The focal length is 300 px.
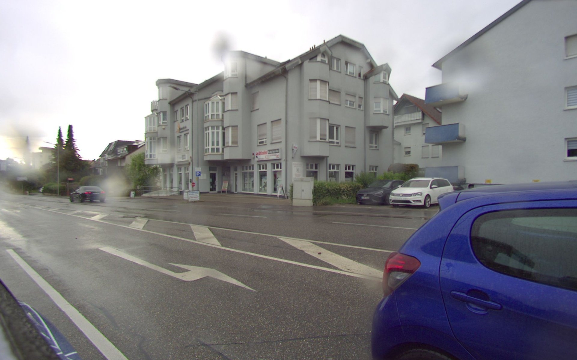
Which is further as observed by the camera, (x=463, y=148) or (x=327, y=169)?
(x=327, y=169)

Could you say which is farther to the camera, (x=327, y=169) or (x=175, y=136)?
(x=175, y=136)

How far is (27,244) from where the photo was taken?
300 inches

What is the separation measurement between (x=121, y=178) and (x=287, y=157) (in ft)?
120

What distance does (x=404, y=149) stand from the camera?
40.1m

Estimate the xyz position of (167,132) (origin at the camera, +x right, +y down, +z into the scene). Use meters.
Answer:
(-12.65, -4.91, 32.66)

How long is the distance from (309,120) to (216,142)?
9487 mm

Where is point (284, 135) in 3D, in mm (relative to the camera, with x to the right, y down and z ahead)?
(34, -3184, 22330)

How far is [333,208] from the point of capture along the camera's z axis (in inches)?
588

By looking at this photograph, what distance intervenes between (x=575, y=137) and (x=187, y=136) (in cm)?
2888

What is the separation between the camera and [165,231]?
922cm

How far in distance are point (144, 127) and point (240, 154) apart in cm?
1630

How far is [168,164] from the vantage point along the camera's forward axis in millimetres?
32678

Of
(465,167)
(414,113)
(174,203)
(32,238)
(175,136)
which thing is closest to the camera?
(32,238)

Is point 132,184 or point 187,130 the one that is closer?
point 187,130

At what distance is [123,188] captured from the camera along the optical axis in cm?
4468

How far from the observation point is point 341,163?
83.4ft

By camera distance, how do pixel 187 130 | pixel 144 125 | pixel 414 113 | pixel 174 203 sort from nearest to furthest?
pixel 174 203
pixel 187 130
pixel 144 125
pixel 414 113

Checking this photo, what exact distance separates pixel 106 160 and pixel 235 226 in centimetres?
7654

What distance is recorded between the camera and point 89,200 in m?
25.5

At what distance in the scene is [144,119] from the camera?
35183 millimetres

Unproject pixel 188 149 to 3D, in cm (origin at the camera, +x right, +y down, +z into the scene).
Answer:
(-1001, -295, 3131)

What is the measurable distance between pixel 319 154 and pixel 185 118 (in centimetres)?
1552
